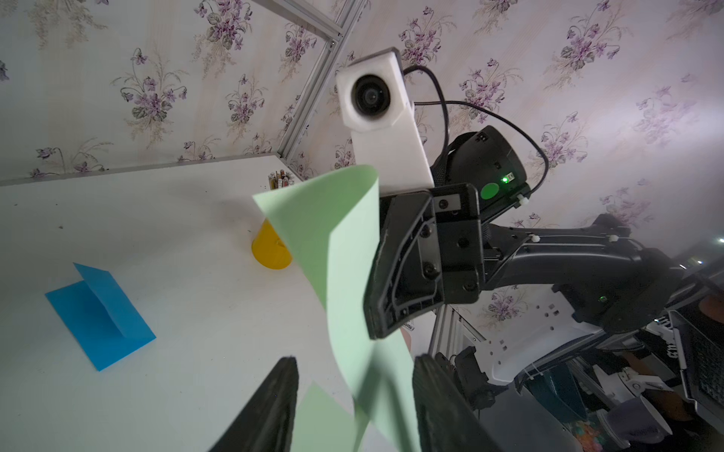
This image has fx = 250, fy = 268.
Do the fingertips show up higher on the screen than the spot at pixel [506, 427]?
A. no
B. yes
B
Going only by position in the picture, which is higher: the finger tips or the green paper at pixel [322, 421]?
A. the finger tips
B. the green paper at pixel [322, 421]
A
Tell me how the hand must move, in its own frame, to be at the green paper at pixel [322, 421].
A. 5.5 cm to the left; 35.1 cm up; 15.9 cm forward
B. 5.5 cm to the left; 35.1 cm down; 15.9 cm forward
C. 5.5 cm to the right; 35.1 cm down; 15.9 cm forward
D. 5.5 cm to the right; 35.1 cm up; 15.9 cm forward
B
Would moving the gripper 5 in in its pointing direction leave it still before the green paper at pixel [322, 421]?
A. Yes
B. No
A
